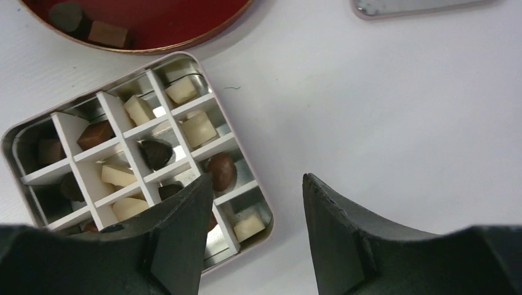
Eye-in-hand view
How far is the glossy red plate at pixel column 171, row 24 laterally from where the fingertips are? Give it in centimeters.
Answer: left by 9.4
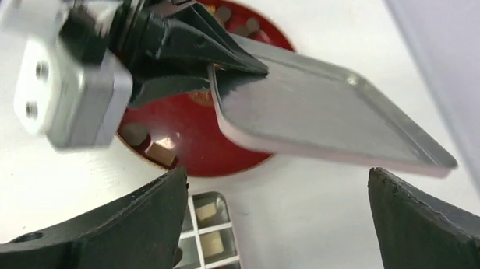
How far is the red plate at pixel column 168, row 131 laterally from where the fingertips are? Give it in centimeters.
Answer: left by 15.8
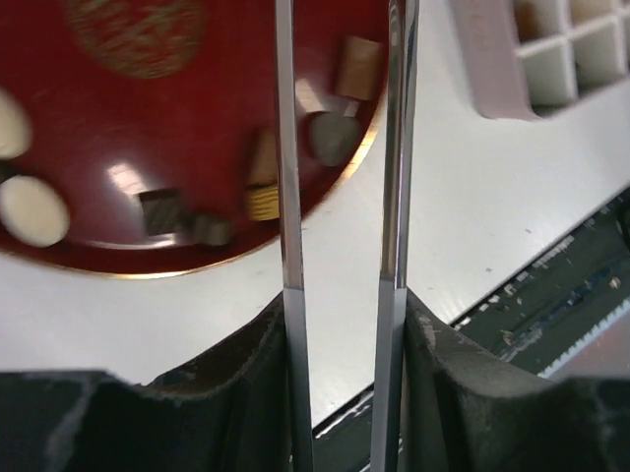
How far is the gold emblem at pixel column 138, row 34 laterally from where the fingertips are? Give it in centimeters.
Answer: left by 11.8
